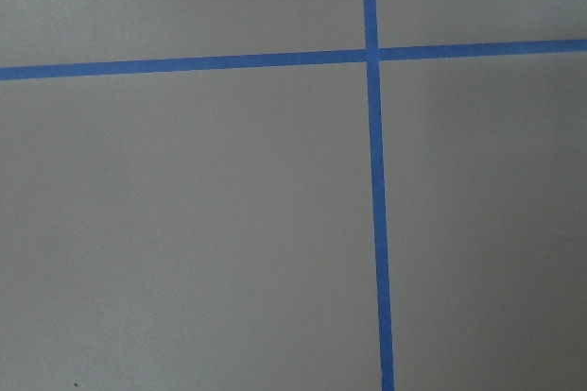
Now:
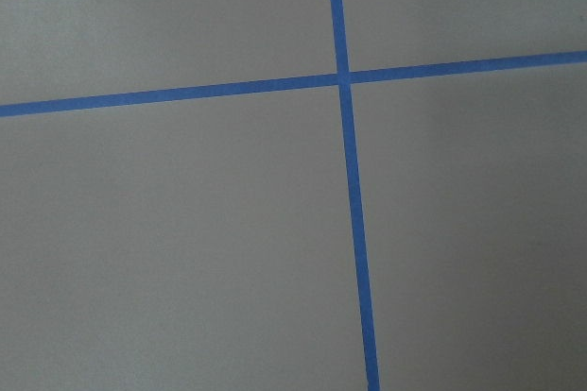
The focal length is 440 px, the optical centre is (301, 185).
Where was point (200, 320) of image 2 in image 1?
[210, 303]
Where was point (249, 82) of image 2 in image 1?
[271, 54]
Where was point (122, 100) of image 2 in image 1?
[135, 68]
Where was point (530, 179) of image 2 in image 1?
[562, 171]
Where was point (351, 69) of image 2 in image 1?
[380, 45]
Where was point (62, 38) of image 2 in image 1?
out of view
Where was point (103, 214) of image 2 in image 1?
[111, 188]
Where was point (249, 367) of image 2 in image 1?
[259, 354]
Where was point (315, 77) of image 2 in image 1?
[341, 53]
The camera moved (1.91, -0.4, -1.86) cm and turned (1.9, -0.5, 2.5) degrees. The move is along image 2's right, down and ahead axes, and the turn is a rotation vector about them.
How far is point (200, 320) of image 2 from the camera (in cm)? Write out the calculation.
Match in image 1: (210, 303)
Lens distortion: small
Without the rotation = (210, 303) rotated by (-1.9, 0.5, -2.5) degrees = (219, 322)
Disparity in x = 219 − 200 = 19 px
Pixels from centre = 219 − 301 = -82 px
Depth = (focal length × move right − pixels from centre × move ahead) / disparity = (440 × 1.91 − (-82) × (-1.86)) / 19 = (840.4 − 152.52) / 19 = 687.88 / 19 = 36.2 cm
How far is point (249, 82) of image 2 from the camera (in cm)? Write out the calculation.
Match in image 1: (271, 54)
Lens distortion: small
Without the rotation = (271, 54) rotated by (-1.9, 0.5, -2.5) degrees = (270, 71)
Disparity in x = 270 − 249 = 21 px
Pixels from centre = 270 − 301 = -31 px
Depth = (focal length × move right − pixels from centre × move ahead) / disparity = (440 × 1.91 − (-31) × (-1.86)) / 21 = (840.4 − 57.66) / 21 = 782.74 / 21 = 37.3 cm
